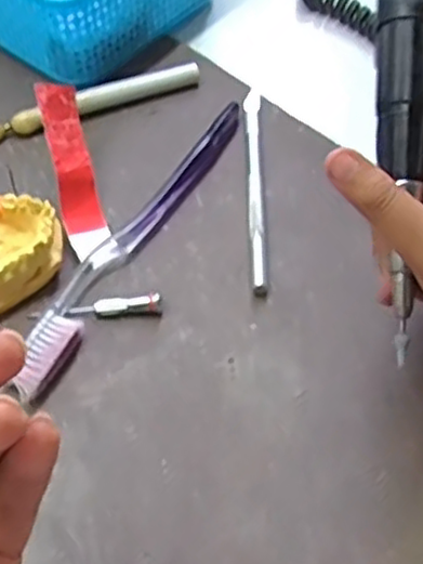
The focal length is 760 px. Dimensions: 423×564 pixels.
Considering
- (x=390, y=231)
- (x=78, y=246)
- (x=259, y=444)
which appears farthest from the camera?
(x=78, y=246)

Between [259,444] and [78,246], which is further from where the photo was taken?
[78,246]

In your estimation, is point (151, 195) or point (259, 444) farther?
point (151, 195)

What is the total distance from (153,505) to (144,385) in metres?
0.049

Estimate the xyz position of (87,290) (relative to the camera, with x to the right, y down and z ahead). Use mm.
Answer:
(-57, 3, 355)

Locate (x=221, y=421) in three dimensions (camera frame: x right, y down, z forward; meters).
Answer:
(0.004, 0.058, 0.325)

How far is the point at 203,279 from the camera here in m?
0.361

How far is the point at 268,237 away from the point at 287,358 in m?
0.064

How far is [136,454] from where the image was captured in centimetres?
31.9

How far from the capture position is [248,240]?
1.207 ft

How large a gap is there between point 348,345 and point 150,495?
0.351 feet

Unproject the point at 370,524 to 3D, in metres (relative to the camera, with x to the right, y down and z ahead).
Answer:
(0.062, 0.093, 0.303)

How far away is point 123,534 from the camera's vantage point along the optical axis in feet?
0.992

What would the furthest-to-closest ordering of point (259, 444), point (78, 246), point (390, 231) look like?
1. point (78, 246)
2. point (259, 444)
3. point (390, 231)

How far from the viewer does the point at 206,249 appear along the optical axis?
36.9 centimetres

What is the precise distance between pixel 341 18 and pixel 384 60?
0.164 meters

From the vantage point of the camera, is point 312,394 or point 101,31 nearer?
point 312,394

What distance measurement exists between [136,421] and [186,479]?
32 mm

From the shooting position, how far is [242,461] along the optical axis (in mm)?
316

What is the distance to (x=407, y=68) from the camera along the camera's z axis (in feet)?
0.971

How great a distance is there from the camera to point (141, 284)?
0.358m

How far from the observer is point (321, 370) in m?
0.338

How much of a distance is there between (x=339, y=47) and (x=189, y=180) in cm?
15.8
